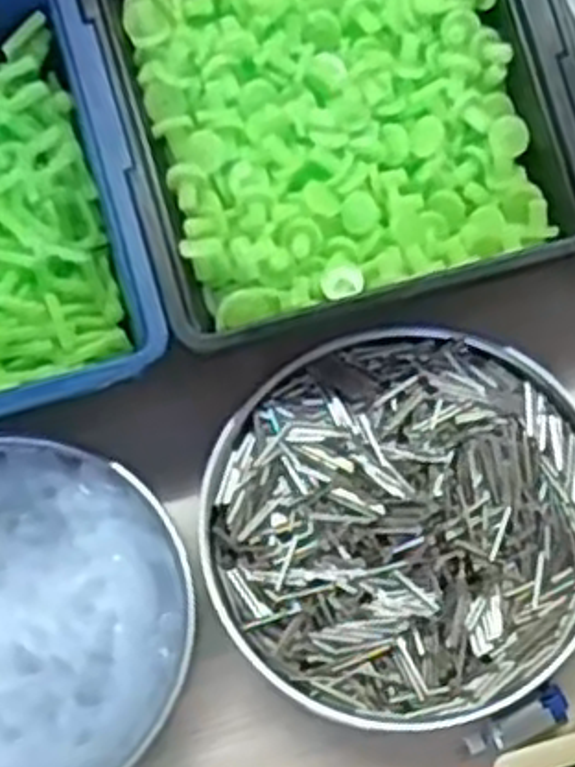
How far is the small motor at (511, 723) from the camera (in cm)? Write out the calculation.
Edges: (469, 755), (566, 696)
Actual size ≈ 3.7 cm
Size in the image = √((566 - 469)² + (755 - 696)²) = 114 px
Focal length ≈ 1120 px
Distance from the camera = focal length · actual size / size in the image = 1120 · 3.7 / 114 = 36.4 cm
